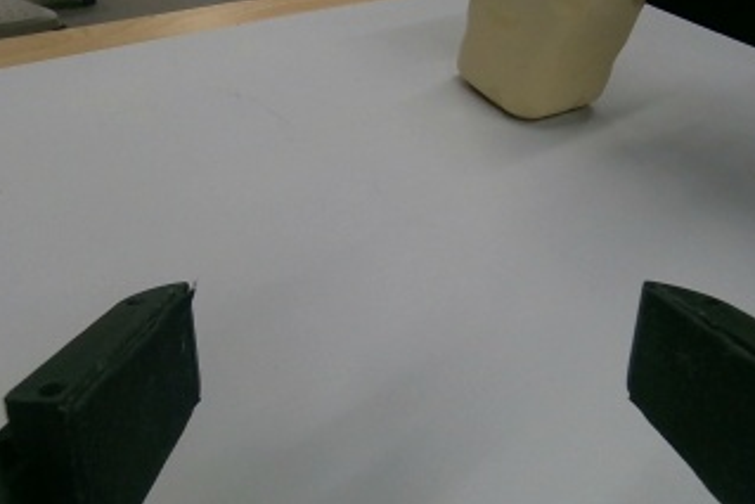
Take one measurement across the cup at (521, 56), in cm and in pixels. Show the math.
Physical size: about 9.6 cm
Endpoints: (460, 56), (616, 56)
Apparent size = 616 - 460 = 156 px
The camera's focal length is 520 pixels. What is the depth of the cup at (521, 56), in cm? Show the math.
Distance from the camera = focal length * physical size / apparent size = 520 * 9.6 / 156 = 32.0 cm
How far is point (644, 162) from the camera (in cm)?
31.1
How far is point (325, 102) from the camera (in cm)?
32.7
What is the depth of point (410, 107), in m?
0.332
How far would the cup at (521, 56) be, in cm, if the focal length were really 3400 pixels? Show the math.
Distance from the camera = focal length * physical size / apparent size = 3400 * 9.6 / 156 = 209.2 cm
